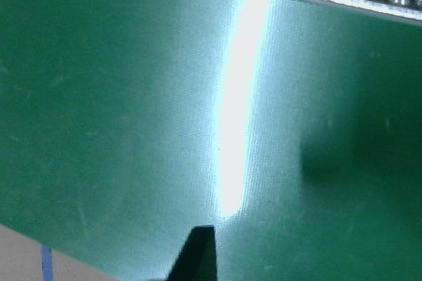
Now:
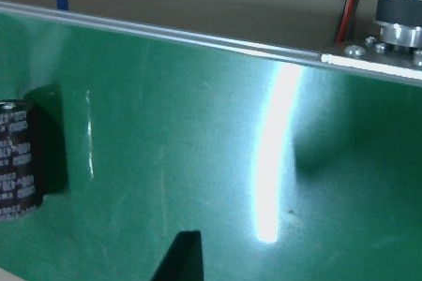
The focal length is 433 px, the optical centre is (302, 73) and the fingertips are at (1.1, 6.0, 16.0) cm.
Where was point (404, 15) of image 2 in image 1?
out of view
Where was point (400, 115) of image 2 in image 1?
[374, 51]
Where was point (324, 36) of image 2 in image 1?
out of view
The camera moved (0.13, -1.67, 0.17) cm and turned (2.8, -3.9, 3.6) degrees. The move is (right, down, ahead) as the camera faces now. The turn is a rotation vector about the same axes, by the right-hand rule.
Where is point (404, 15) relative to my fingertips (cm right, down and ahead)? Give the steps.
Same point in image 1: out of view, so can't triangulate
Estimated depth ≈ 16.3 cm
Right of the camera = (x − centre x) × depth / focal length = (404 − 302) × 16.3 / 433 = 3.8 cm
Down from the camera = (y − centre y) × depth / focal length = (15 − 73) × 16.3 / 433 = -2.2 cm
From the fingertips = (right, down, depth) − fingertips = (3.8, -2.2, 16.3) − (1.1, 6.0, 16.0) = (2.7, -8.2, 0.3) cm
Would the fingertips close on that exact spot? no
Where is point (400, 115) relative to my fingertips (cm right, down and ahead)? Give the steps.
Same point in image 1: (374, 51)
Lens distortion: small
With the camera's turn undone = (374, 51) rotated by (-2.8, 3.9, -3.6) degrees = (404, 67)
Disparity in y = 67 − 115 = -48 px
Pixels from centre = 67 − 73 = -6 px
Depth = (focal length × move down − pixels from centre × move ahead) / disparity = (433 × (-1.67) − (-6) × 0.17) / (-48) = (-723.11 − (-1.02)) / (-48) = -722.09 / (-48) = 15.0 cm
Right of the camera = (x − centre x) × depth / focal length = (400 − 302) × 15.0 / 433 = 3.4 cm
Down from the camera = (y − centre y) × depth / focal length = (115 − 73) × 15.0 / 433 = 1.5 cm
From the fingertips = (right, down, depth) − fingertips = (3.4, 1.5, 15.0) − (1.1, 6.0, 16.0) = (2.3, -4.5, -1.0) cm
Would the fingertips close on that exact spot? no
